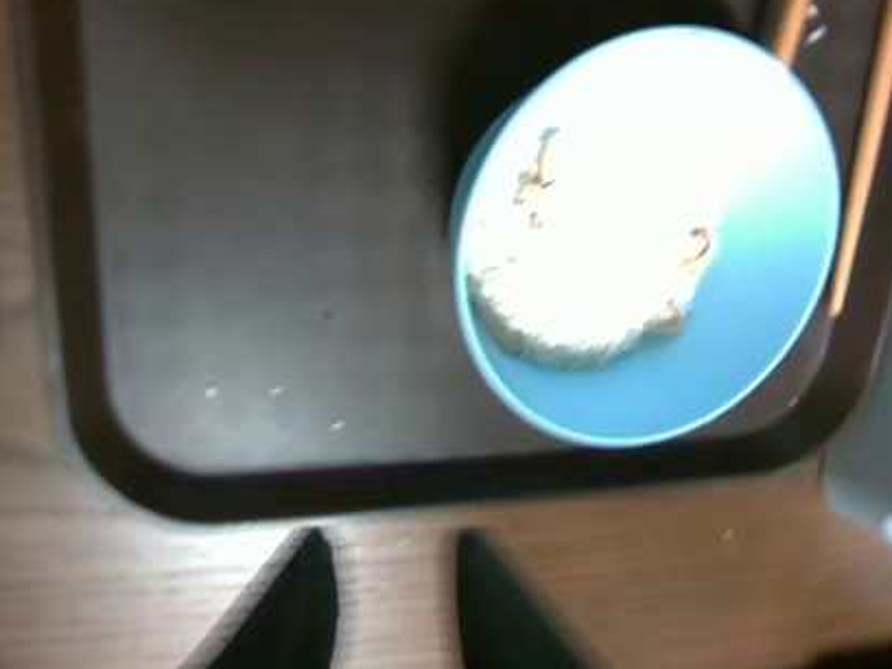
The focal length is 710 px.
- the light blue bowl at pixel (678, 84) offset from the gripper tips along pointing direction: 15 cm
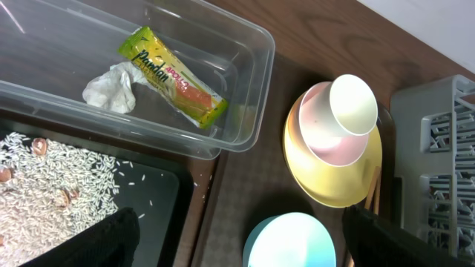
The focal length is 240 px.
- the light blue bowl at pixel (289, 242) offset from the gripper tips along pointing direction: 15 cm
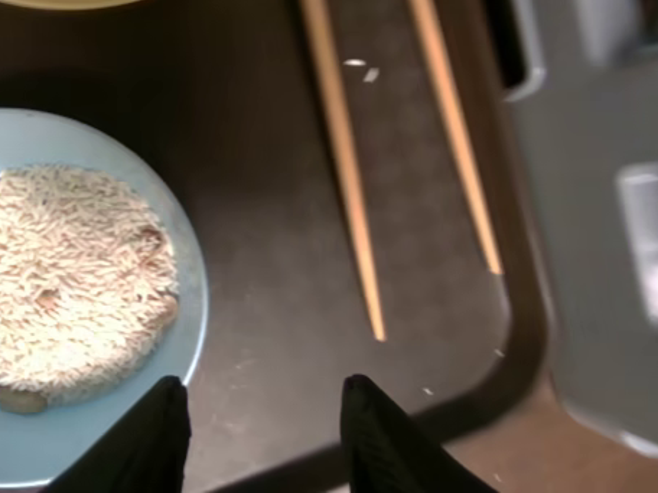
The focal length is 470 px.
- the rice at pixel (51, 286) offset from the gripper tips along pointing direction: 8 cm
